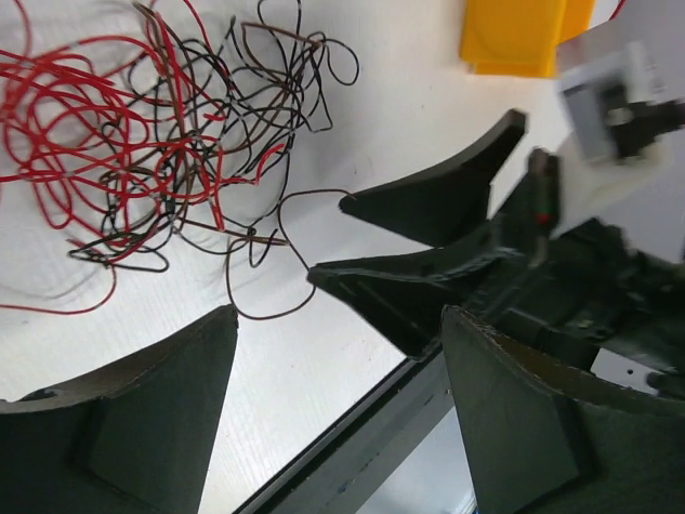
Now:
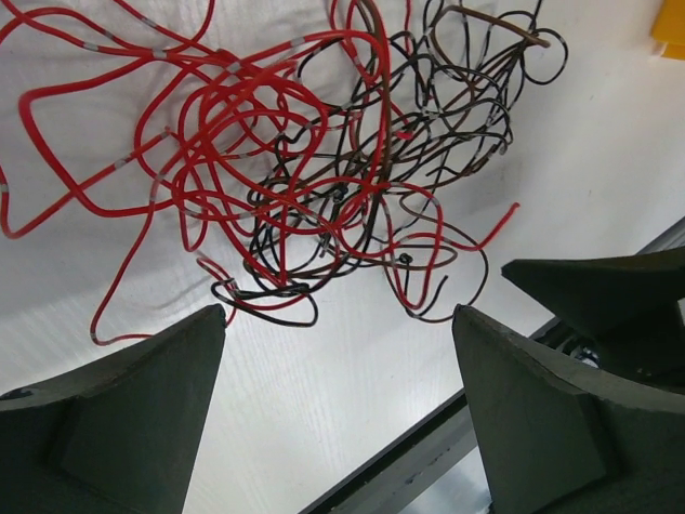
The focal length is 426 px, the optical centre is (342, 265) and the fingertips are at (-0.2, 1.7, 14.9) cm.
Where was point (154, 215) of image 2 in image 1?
[11, 192]
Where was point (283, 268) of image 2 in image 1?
[127, 228]
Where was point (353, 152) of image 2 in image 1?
[181, 137]
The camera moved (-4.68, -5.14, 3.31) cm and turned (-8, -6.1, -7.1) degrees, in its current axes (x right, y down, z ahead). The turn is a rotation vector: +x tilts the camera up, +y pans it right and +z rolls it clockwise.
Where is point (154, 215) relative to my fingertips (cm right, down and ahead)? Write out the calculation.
Match in image 1: (11, 192)
Lens distortion: small
Corrected for the turn = (11, 192) rotated by (8, 6.1, 7.1) degrees = (82, 100)
Parallax in y = 100 − 215 = -115 px
Pixels from centre = 100 − 265 = -165 px
Depth = (focal length × move down − pixels from centre × move ahead) / parallax = (426 × (-5.14) − (-165) × 3.31) / (-115) = (-2189.64 − (-546.15)) / (-115) = -1643.49 / (-115) = 14.3 cm
Right of the camera = (x − centre x) × depth / focal length = (154 − 342) × 14.3 / 426 = -6.3 cm
Down from the camera = (y − centre y) × depth / focal length = (215 − 265) × 14.3 / 426 = -1.7 cm
From the fingertips = (right, down, depth) − fingertips = (-6.3, -1.7, 14.3) − (-0.2, 1.7, 14.9) = (-6.1, -3.4, -0.6) cm
Would closing now pinch that exact spot? no
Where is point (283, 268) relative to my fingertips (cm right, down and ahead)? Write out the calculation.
Match in image 1: (127, 228)
Lens distortion: small
Corrected for the turn = (127, 228) rotated by (8, 6.1, 7.1) degrees = (186, 147)
Parallax in y = 147 − 268 = -121 px
Pixels from centre = 147 − 265 = -118 px
Depth = (focal length × move down − pixels from centre × move ahead) / parallax = (426 × (-5.14) − (-118) × 3.31) / (-121) = (-2189.64 − (-390.58)) / (-121) = -1799.06 / (-121) = 14.9 cm
Right of the camera = (x − centre x) × depth / focal length = (283 − 342) × 14.9 / 426 = -2.1 cm
Down from the camera = (y − centre y) × depth / focal length = (268 − 265) × 14.9 / 426 = 0.1 cm
From the fingertips = (right, down, depth) − fingertips = (-2.1, 0.1, 14.9) − (-0.2, 1.7, 14.9) = (-1.9, -1.6, 0.0) cm
Would closing now pinch that exact spot? maybe
